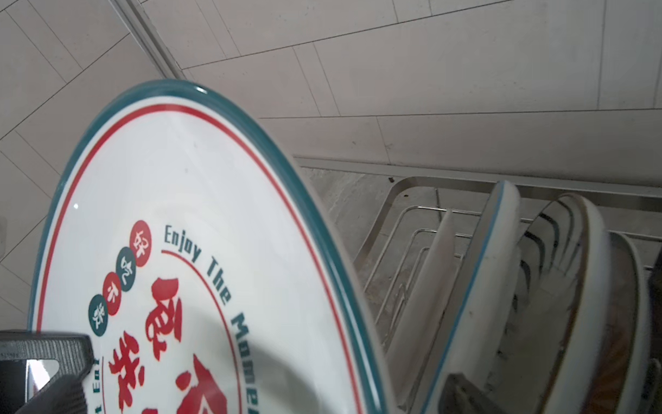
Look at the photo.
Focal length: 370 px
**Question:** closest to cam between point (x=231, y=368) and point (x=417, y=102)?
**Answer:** point (x=231, y=368)

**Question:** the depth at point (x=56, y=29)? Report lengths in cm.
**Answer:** 51.7

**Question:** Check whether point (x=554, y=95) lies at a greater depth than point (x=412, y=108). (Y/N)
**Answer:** N

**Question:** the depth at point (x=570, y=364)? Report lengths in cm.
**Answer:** 17.1

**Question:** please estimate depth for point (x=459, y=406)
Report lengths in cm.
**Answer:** 9.4

